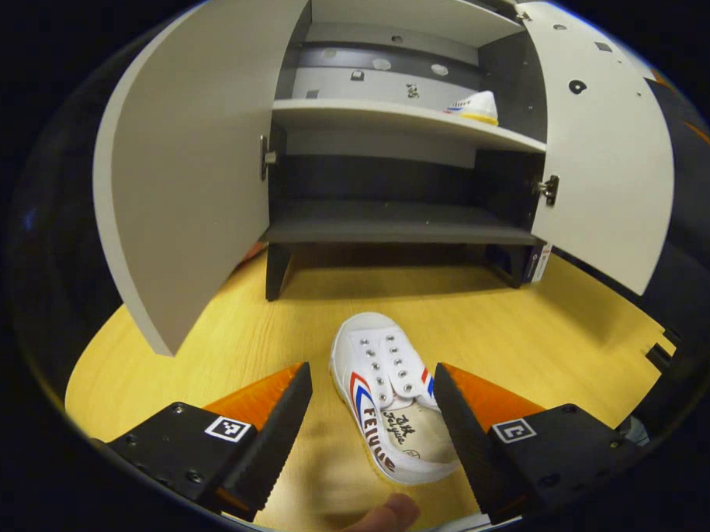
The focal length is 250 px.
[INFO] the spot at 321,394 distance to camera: 22.2 cm
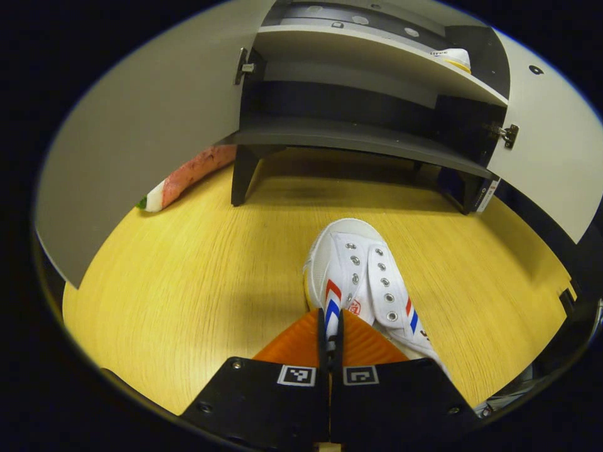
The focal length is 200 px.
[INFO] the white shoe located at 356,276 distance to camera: 15.6 cm
